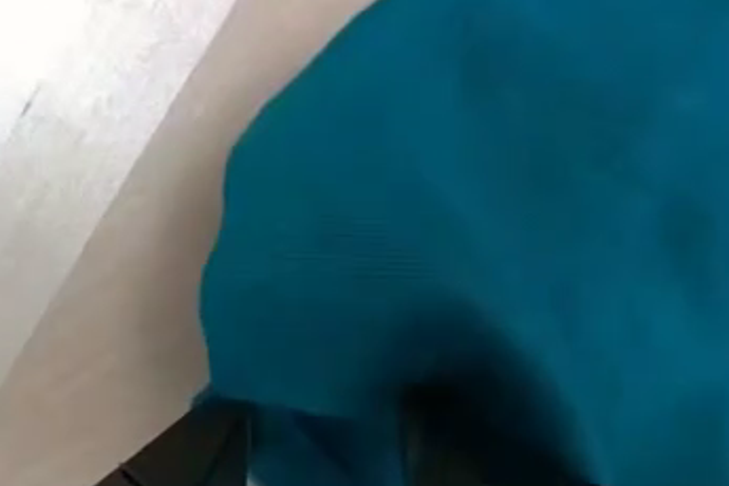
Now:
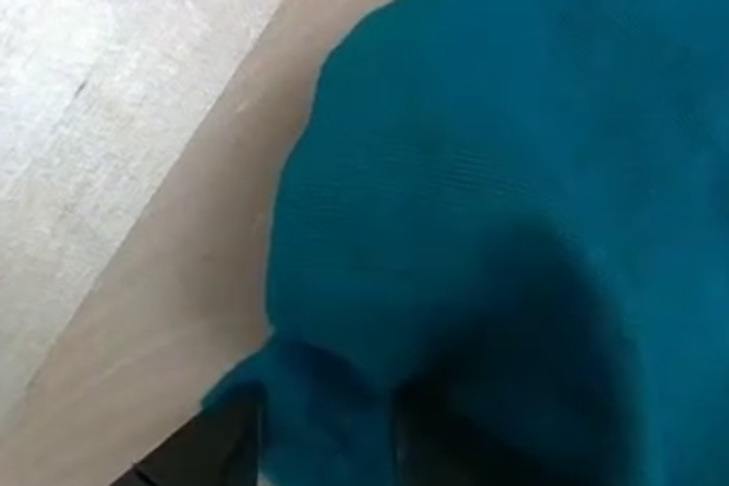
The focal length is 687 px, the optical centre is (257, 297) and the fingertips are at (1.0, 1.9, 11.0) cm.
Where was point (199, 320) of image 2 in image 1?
[159, 333]
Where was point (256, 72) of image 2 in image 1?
[210, 79]
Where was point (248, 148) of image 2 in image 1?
[203, 157]
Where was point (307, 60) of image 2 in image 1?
[265, 61]
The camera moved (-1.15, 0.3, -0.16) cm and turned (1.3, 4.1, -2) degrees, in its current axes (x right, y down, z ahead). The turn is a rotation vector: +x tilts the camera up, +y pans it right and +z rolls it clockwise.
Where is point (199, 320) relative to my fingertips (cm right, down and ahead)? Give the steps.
Match in image 1: (159, 333)
Lens distortion: small
Without the rotation = (159, 333) rotated by (-1.3, -4.1, 2) degrees = (107, 345)
Disparity in x = 107 − 199 = -92 px
Pixels from centre = 107 − 257 = -150 px
Depth = (focal length × move right − pixels from centre × move ahead) ÷ disparity = (687 × (-1.15) − (-150) × (-0.16)) ÷ (-92) = (-790.05 − 24) ÷ (-92) = -814.05 ÷ (-92) = 8.8 cm
Right of the camera = (x − centre x) × depth ÷ focal length = (199 − 257) × 8.8 ÷ 687 = -0.7 cm
Down from the camera = (y − centre y) × depth ÷ focal length = (320 − 297) × 8.8 ÷ 687 = 0.3 cm
From the fingertips = (right, down, depth) − fingertips = (-0.7, 0.3, 8.8) − (1.0, 1.9, 11.0) = (-1.7, -1.6, -2.2) cm
If I closed now, would that point be between the fingertips? no
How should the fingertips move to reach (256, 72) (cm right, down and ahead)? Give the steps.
Match in image 1: (210, 79)
Lens distortion: small
Without the rotation = (210, 79) rotated by (-1.3, -4.1, 2) degrees = (168, 92)
Disparity in x = 168 − 256 = -88 px
Pixels from centre = 168 − 257 = -89 px
Depth = (focal length × move right − pixels from centre × move ahead) ÷ disparity = (687 × (-1.15) − (-89) × (-0.16)) ÷ (-88) = (-790.05 − 14.24) ÷ (-88) = -804.29 ÷ (-88) = 9.1 cm
Right of the camera = (x − centre x) × depth ÷ focal length = (256 − 257) × 9.1 ÷ 687 = 0.0 cm
Down from the camera = (y − centre y) × depth ÷ focal length = (72 − 297) × 9.1 ÷ 687 = -3.0 cm
From the fingertips = (right, down, depth) − fingertips = (0.0, -3.0, 9.1) − (1.0, 1.9, 11.0) = (-1.0, -4.9, -1.9) cm
If I closed now, would that point be between the fingertips? no
